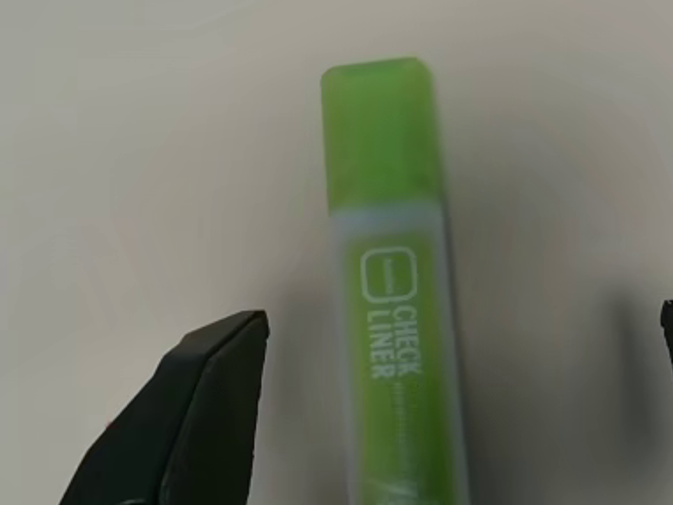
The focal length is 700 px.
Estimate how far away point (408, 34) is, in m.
0.166
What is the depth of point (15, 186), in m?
0.172
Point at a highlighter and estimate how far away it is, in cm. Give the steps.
Position in the image: (401, 320)
Edge pixels: (345, 323), (454, 314)
Size in pixels = √((454 − 345)² + (323 − 314)²) = 109 px
Real size ≈ 2.3 cm
Distance = focal length × real size ÷ size in pixels = 700 × 2.3 ÷ 109 = 14.8 cm
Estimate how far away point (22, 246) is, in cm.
16.9
